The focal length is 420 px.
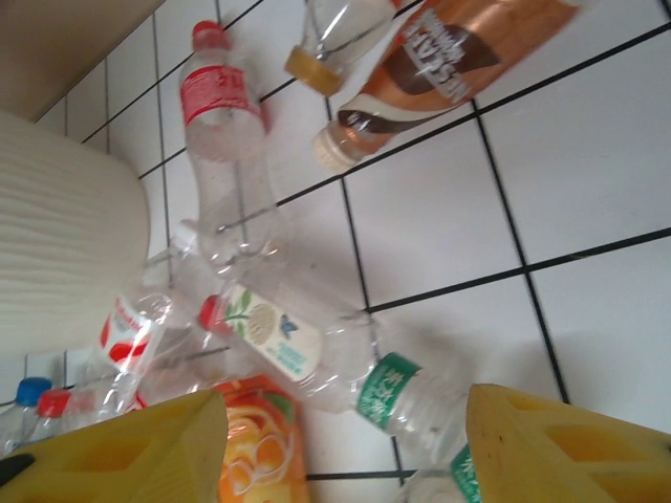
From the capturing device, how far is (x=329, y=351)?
0.22 m

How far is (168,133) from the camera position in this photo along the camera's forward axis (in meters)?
0.43

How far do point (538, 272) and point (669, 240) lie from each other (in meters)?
0.06

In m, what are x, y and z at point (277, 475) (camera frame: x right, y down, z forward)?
(-0.034, 0.129, 0.243)

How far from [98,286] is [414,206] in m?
0.29

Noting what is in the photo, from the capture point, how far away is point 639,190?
0.20 m

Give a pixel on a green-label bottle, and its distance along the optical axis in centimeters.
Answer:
[390,390], 20.9 centimeters

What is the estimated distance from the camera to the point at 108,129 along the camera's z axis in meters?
0.49

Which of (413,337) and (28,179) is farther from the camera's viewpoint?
(28,179)

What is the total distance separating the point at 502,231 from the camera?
0.772 ft

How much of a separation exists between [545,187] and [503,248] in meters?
0.04

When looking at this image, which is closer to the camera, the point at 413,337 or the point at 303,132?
the point at 413,337

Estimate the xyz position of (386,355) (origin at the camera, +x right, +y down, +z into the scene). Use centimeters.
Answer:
(2.8, 5.4, 22.5)

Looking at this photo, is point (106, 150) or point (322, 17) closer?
point (322, 17)

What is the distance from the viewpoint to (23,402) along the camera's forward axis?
0.44m

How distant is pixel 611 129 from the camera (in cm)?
21.3

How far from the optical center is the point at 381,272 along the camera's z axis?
273 millimetres

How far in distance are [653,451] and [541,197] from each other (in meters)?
0.19
